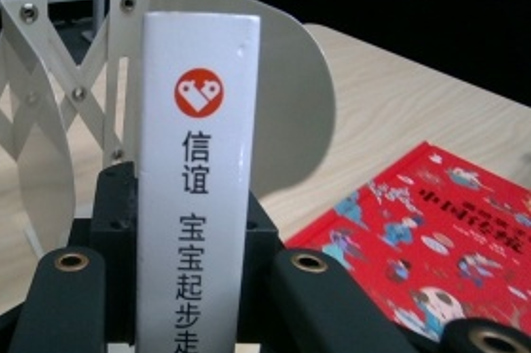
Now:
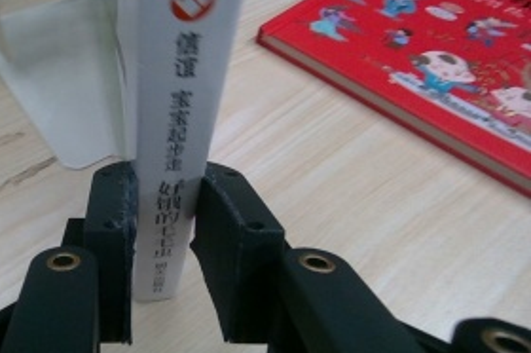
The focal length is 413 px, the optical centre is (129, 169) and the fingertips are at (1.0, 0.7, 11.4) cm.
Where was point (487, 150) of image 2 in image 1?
out of view
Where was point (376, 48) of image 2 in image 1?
[380, 280]
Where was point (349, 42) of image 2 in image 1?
[356, 271]
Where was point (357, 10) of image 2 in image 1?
[361, 235]
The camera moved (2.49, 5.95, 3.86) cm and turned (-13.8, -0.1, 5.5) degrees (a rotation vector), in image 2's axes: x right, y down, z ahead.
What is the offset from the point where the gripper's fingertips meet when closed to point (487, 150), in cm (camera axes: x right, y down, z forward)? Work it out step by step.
Match in image 1: out of view, so can't triangulate
Depth by eye: about 18.5 cm
Right of the camera: about 16.3 cm
Down from the camera: about -0.8 cm
From the fingertips = (right, down, depth) - fingertips = (16.3, -0.8, 18.5) - (1.0, 0.7, 11.4) = (15.3, -1.5, 7.1) cm
Between the fingers? no
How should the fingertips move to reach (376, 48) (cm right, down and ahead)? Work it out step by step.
Match in image 1: (380, 280)
Lens distortion: small
Corrected for the turn = (380, 280) rotated by (13.8, 0.1, -5.5) degrees = (379, 155)
Disparity in y = 155 - 48 = 107 px
Pixels from centre = 155 - 169 = -14 px
Depth = (focal length * move down - pixels from centre * move ahead) / disparity = (413 * 5.95 - (-14) * 3.86) / 107 = (2457.35 - (-54.04)) / 107 = 2511.39 / 107 = 23.5 cm
Right of the camera = (x - centre x) * depth / focal length = (376 - 129) * 23.5 / 413 = 14.1 cm
Down from the camera = (y - centre y) * depth / focal length = (48 - 169) * 23.5 / 413 = -6.9 cm
From the fingertips = (right, down, depth) - fingertips = (14.1, -6.9, 23.5) - (1.0, 0.7, 11.4) = (13.1, -7.6, 12.1) cm
Between the fingers? no
